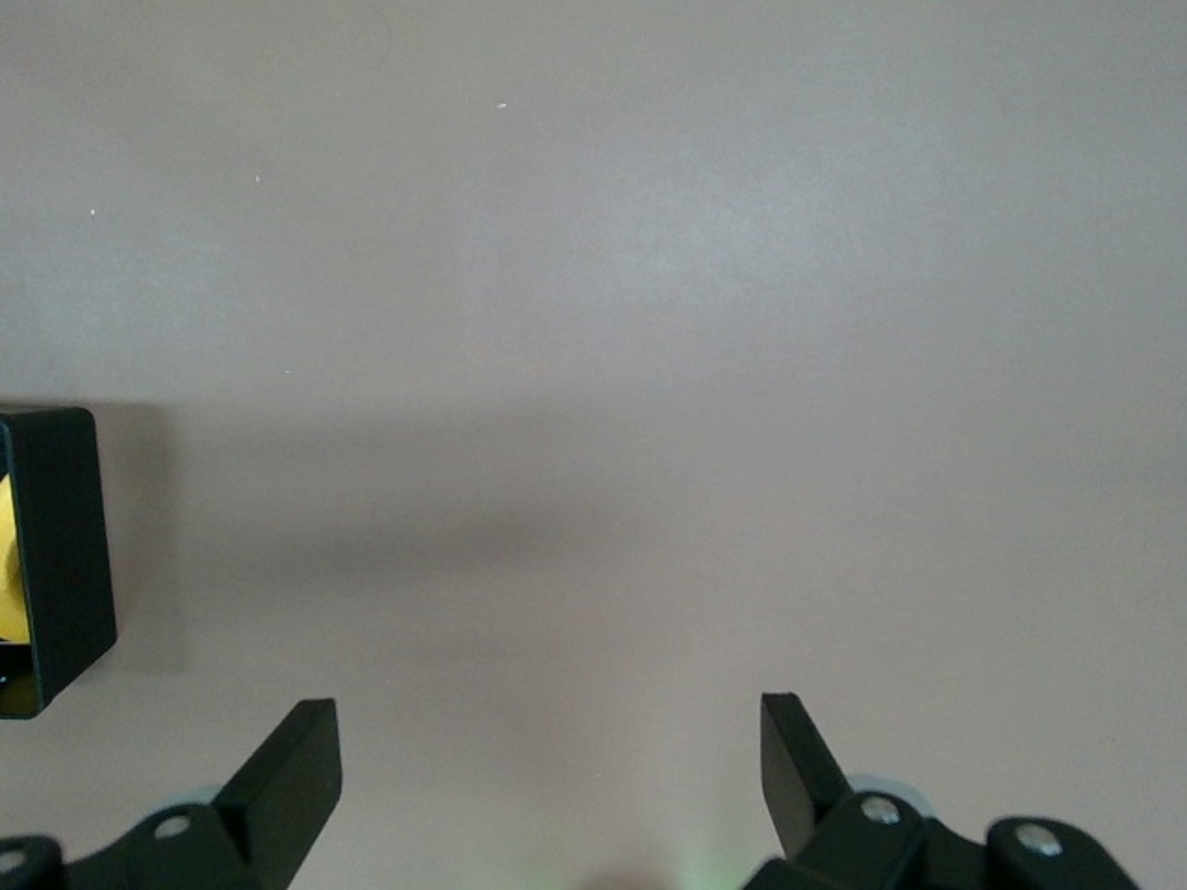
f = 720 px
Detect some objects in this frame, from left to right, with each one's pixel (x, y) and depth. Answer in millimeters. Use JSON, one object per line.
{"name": "yellow object", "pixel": [13, 614], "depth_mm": 560}
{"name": "black box", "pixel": [49, 457], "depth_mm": 558}

